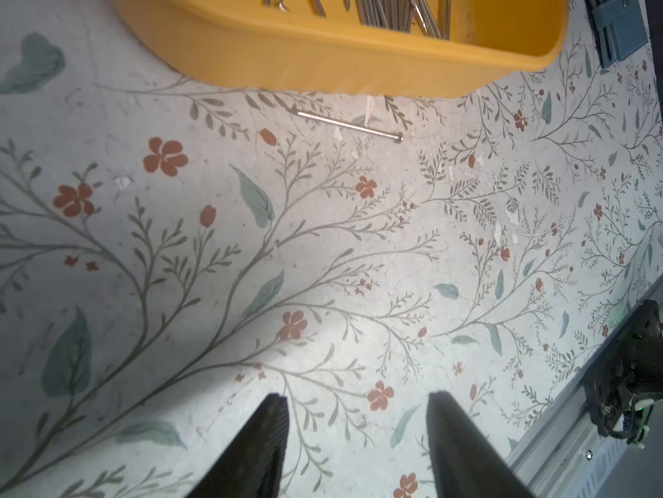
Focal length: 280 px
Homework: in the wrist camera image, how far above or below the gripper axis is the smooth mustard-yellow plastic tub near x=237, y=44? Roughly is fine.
103 millimeters up
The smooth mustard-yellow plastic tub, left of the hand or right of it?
Left
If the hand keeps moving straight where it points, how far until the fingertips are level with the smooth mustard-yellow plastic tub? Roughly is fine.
Roughly 51 millimeters
